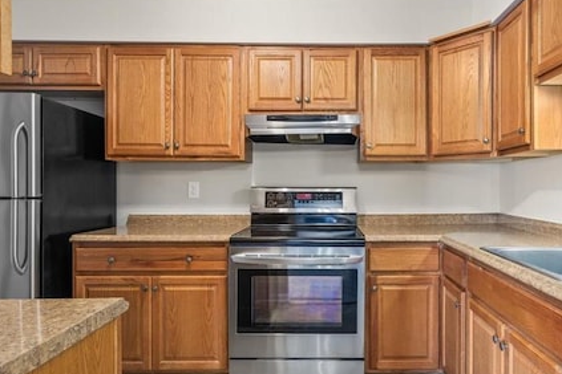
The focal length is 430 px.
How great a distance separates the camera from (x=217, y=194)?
122 inches

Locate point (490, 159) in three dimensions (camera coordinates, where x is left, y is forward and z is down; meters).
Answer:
(-1.32, 2.55, -0.17)

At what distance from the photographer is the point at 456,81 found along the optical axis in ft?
8.02

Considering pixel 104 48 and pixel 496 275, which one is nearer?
pixel 496 275

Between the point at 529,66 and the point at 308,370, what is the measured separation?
6.33ft

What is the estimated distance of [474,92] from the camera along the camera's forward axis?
2.36 meters

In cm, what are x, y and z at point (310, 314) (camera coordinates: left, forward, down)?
(-17, 236, 71)

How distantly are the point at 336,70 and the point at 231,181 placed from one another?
1.06m

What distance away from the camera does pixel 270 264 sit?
2361mm

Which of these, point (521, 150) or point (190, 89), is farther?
point (190, 89)

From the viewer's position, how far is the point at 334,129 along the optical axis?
2541 mm

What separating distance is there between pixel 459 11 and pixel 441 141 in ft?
2.98

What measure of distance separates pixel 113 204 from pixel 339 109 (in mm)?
1697

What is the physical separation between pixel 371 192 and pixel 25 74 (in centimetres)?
236

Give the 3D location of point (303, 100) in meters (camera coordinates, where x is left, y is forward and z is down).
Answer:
(-0.15, 2.73, -0.56)

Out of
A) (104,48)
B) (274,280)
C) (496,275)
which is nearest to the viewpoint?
(496,275)

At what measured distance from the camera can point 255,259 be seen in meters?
2.37

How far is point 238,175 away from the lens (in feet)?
10.1

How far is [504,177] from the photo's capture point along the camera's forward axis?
2793 millimetres

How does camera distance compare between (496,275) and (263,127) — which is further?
(263,127)

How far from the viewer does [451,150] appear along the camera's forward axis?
2489 mm

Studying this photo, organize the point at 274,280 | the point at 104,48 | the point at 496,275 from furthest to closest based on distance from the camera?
the point at 104,48 → the point at 274,280 → the point at 496,275

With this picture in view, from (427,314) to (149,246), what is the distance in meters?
1.63
